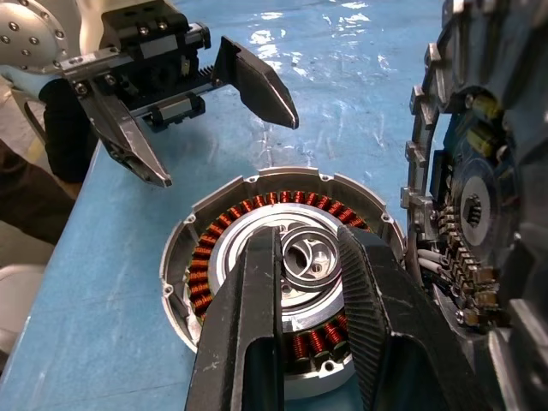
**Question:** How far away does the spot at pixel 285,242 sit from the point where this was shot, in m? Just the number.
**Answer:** 0.135

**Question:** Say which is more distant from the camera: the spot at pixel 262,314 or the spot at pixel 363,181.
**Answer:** spot at pixel 363,181

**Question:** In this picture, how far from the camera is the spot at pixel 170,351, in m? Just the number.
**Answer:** 0.150

